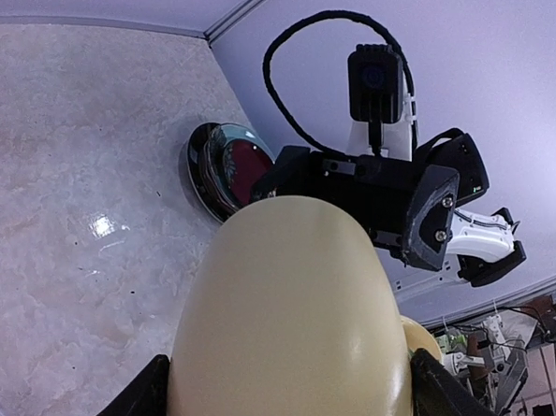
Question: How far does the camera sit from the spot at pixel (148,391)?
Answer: Somewhere near 2.9 in.

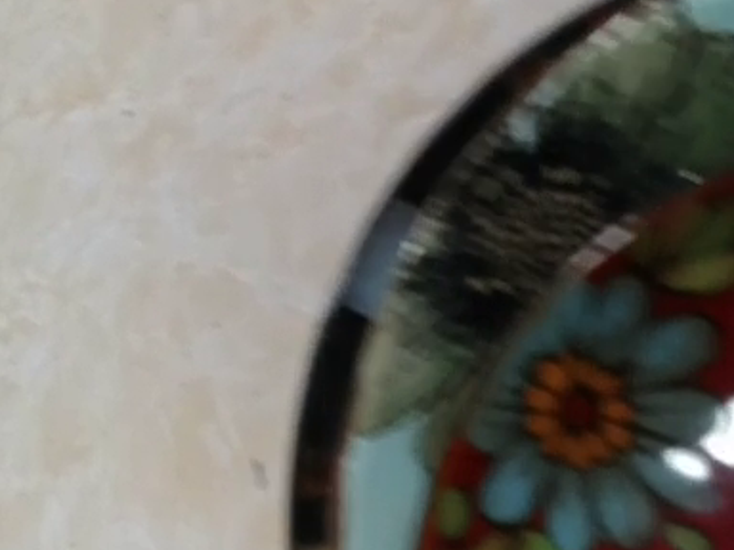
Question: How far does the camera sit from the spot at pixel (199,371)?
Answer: Somewhere near 11.5 in.

